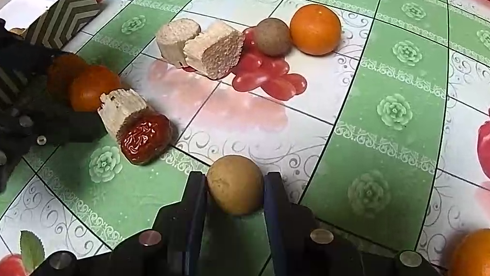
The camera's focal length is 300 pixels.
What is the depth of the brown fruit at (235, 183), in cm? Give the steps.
Actual size ≈ 2.4 cm
Opposite edges: (235, 155), (235, 216)
Apparent size = 216 − 155 = 61 px
Depth = focal length × actual size / apparent size = 300 × 2.4 / 61 = 11.8 cm
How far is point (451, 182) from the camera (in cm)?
11.3
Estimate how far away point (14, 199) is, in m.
0.137
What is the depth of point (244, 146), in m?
0.143
